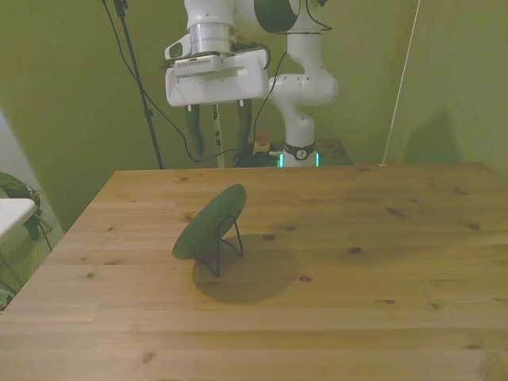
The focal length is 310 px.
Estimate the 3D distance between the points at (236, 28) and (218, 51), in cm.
10.0
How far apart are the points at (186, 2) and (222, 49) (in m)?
0.10
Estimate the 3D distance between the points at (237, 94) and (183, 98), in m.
0.11
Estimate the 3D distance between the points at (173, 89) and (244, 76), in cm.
14.8
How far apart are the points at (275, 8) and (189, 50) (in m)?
0.17
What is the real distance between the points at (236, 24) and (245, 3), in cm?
4.1
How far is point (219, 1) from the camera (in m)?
0.51
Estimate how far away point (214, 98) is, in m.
0.55
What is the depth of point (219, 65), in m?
0.54
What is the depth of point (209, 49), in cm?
51.6
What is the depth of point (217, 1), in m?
0.51
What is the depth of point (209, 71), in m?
0.55
